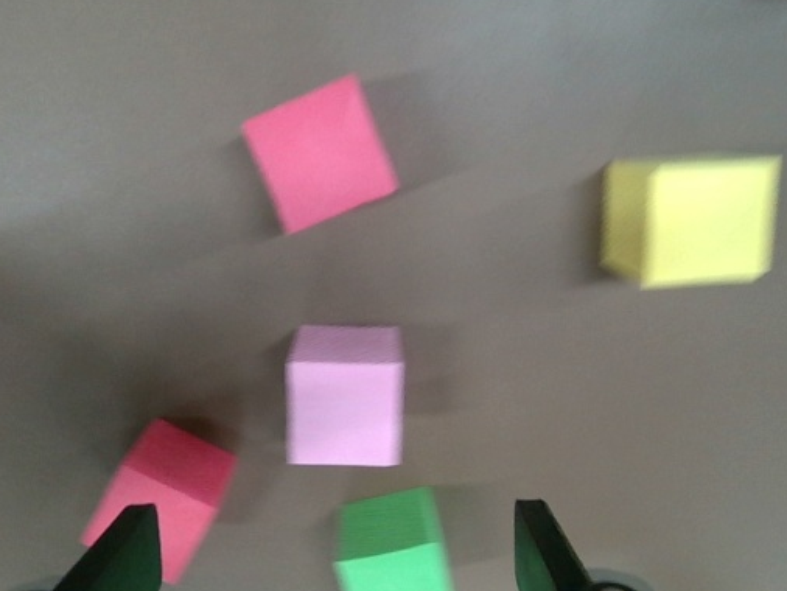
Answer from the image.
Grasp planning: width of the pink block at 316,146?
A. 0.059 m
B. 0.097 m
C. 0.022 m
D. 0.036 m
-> A.
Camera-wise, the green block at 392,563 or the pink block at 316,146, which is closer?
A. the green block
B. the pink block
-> B.
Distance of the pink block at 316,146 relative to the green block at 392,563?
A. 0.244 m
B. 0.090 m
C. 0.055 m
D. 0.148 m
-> A.
